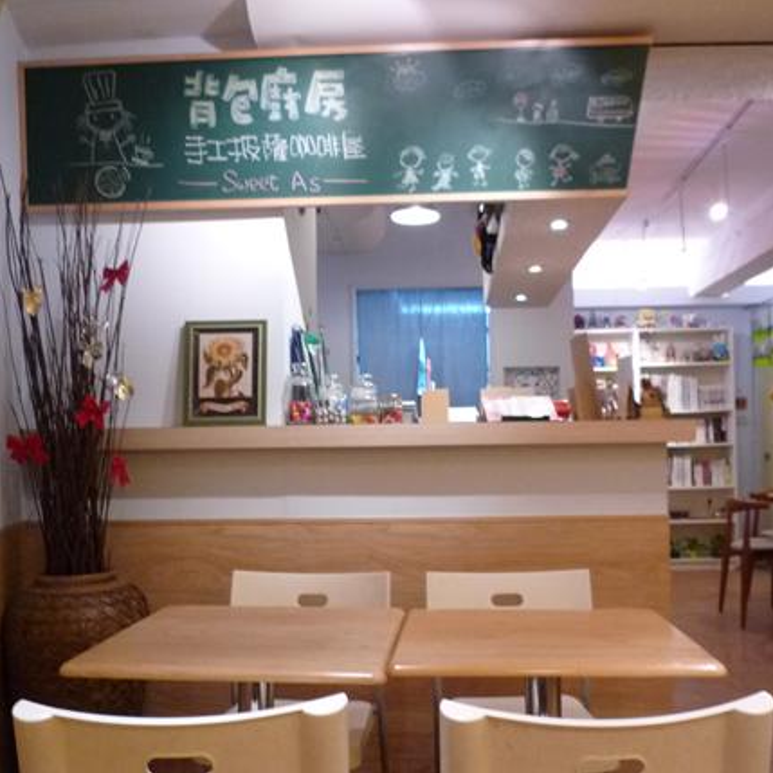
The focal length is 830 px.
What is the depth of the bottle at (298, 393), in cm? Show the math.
Endpoints: (300, 362), (300, 424)
True size ≈ 18.5 cm
Size in pixels = 424 - 362 = 62 px
Distance = focal length · true size / size in pixels = 830 · 18.5 / 62 = 247.7 cm
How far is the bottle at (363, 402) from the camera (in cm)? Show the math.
Endpoints: (363, 374), (363, 423)
True size ≈ 15.7 cm
Size in pixels = 423 - 374 = 49 px
Distance = focal length · true size / size in pixels = 830 · 15.7 / 49 = 265.9 cm
